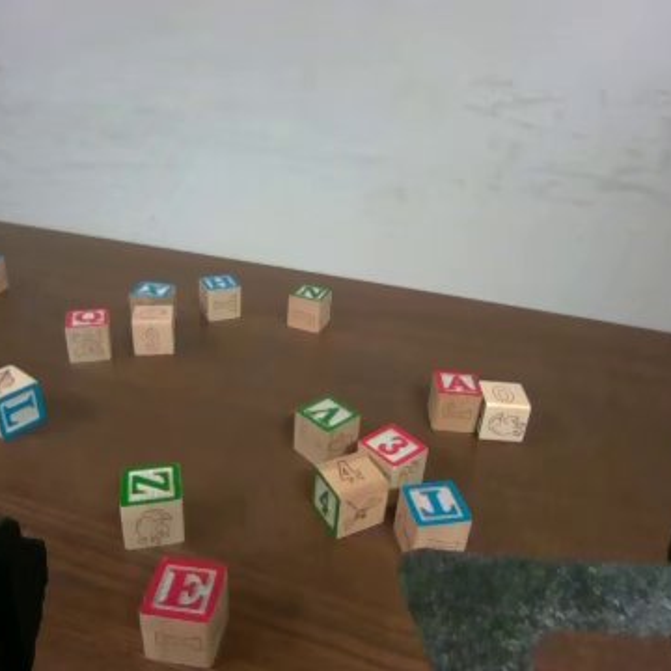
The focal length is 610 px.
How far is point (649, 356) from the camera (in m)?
0.548
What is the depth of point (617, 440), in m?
0.431
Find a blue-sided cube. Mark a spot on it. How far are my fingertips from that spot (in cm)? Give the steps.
Where the fingertips would meet: at (327, 555), depth: about 9.5 cm
Blue-sided cube: at (431, 511), depth: about 31.0 cm
Forward = object depth - fingertip depth = 31.0 - 9.5 = 21.5 cm
Right of the fingertips: about 5.3 cm
Down from the fingertips: about 5.6 cm
Total distance = sqrt(forward^2 + right^2 + down^2) = sqrt(21.5^2 + 5.3^2 + 5.6^2) = 22.8 cm
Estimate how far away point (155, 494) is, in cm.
30.6
